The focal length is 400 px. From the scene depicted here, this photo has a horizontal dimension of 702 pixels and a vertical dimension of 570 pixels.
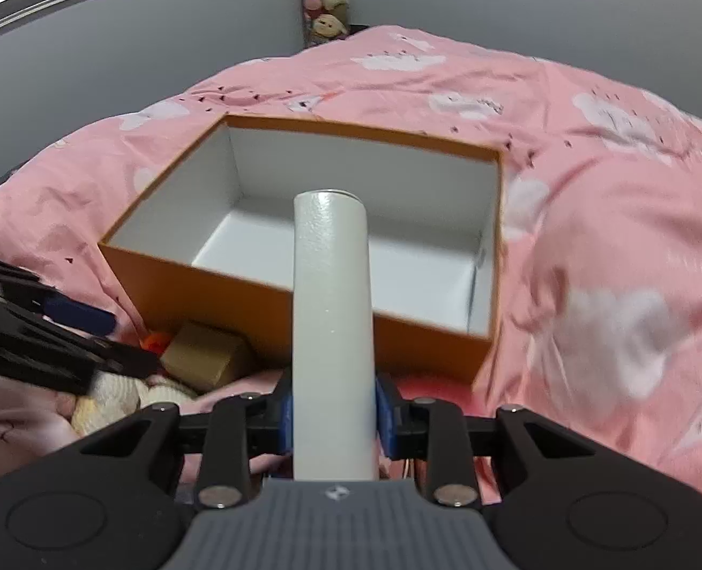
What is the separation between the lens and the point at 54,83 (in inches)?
39.89

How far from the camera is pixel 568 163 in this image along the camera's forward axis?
437 mm

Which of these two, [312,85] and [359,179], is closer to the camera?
[359,179]

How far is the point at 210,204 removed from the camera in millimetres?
418

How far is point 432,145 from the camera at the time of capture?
0.361m

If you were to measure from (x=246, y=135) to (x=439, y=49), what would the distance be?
0.959 meters

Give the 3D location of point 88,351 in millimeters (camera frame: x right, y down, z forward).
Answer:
(-117, 30, 150)

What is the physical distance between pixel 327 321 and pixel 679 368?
0.252 metres

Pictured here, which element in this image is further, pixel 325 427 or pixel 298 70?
pixel 298 70

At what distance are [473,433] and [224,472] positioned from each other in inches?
2.23

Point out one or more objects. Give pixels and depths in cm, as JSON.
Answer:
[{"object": "flat white box", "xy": [331, 321], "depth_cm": 12.7}, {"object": "pink quilt", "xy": [614, 246], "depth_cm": 28.6}]

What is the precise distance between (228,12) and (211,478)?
6.862 feet

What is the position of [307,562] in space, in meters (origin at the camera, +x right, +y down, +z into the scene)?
(-0.005, 0.036, 0.043)

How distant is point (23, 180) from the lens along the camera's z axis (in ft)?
1.133

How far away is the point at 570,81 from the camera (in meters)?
0.717

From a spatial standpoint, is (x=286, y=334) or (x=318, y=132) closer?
(x=286, y=334)

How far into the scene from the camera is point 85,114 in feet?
3.901

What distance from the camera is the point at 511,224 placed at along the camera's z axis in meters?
0.433
